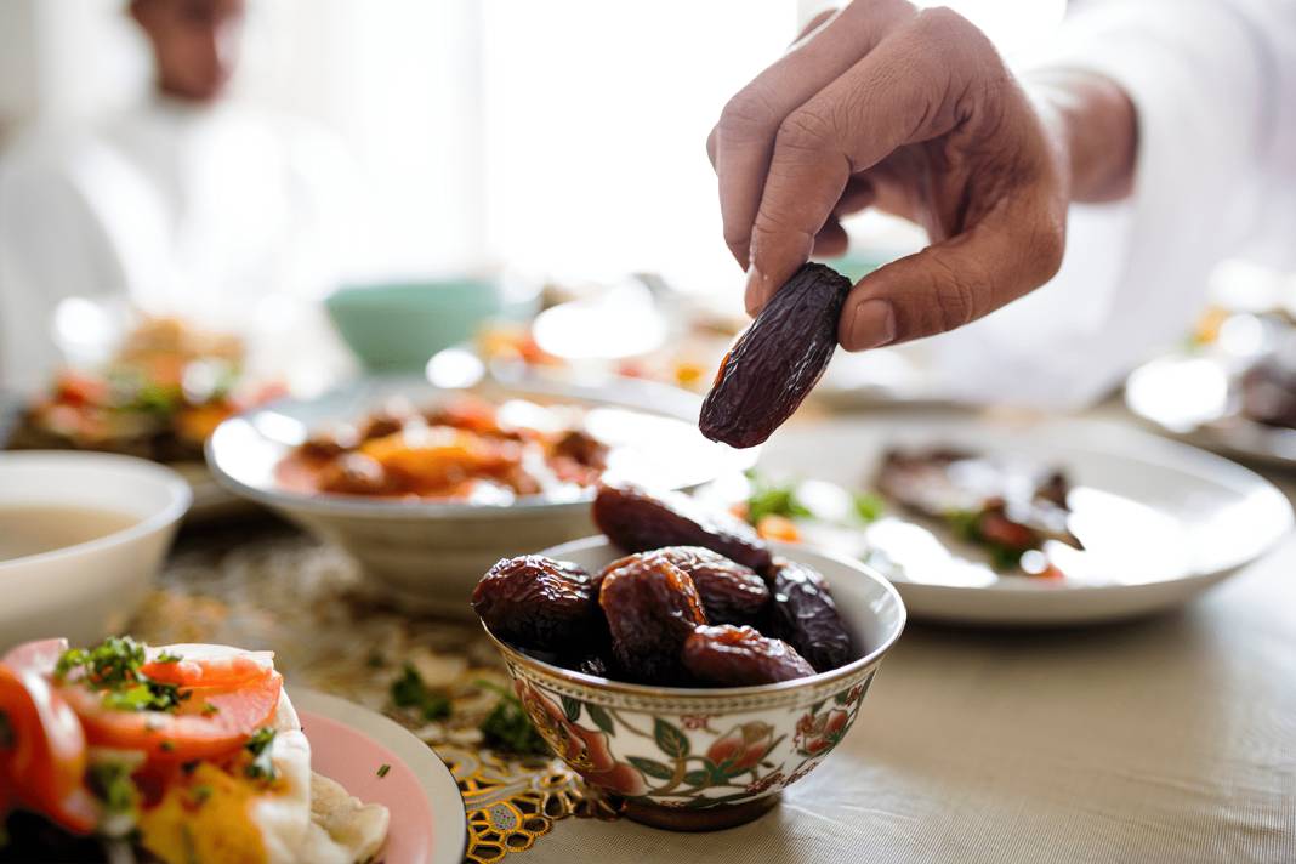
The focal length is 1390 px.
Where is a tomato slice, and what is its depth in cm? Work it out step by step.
Position in the image: (188, 723)
Edge pixels: (84, 728), (277, 705)
Apparent size = √((277 − 84)² + (728 − 705)²) = 194 px
Physical size ≈ 4.7 cm
Distance from the camera = focal length × physical size ÷ apparent size = 1390 × 4.7 ÷ 194 = 33.7 cm
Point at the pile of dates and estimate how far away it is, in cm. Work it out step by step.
Position in the image: (670, 601)
Edge pixels: (478, 586), (839, 617)
Apparent size = √((839 − 478)² + (617 − 586)²) = 362 px
Physical size ≈ 9.8 cm
Distance from the camera = focal length × physical size ÷ apparent size = 1390 × 9.8 ÷ 362 = 37.6 cm
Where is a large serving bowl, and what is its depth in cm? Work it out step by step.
Position in the image: (460, 533)
Edge pixels: (227, 486), (751, 459)
Apparent size = √((751 − 227)² + (486 − 459)²) = 525 px
Physical size ≈ 19.2 cm
Distance from the camera = focal length × physical size ÷ apparent size = 1390 × 19.2 ÷ 525 = 50.8 cm
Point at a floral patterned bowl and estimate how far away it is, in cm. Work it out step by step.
Position in the image: (709, 723)
Edge pixels: (557, 750), (899, 634)
Apparent size = √((899 − 557)² + (750 − 634)²) = 361 px
Physical size ≈ 9.4 cm
Distance from the camera = focal length × physical size ÷ apparent size = 1390 × 9.4 ÷ 361 = 36.2 cm
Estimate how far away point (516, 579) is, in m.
0.374
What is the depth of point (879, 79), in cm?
41.5
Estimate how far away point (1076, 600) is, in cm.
47.3
